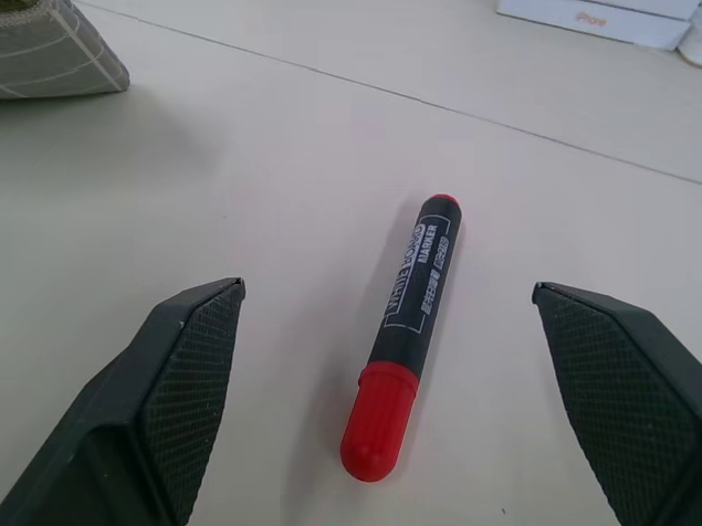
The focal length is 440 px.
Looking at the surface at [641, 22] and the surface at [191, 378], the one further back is the surface at [641, 22].
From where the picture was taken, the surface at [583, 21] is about 414 millimetres away.
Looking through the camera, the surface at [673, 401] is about 60 millimetres away.
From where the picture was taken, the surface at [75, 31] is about 182 millimetres away.
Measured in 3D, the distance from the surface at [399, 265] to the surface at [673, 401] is 121 millimetres.
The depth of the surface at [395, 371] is 127 millimetres.
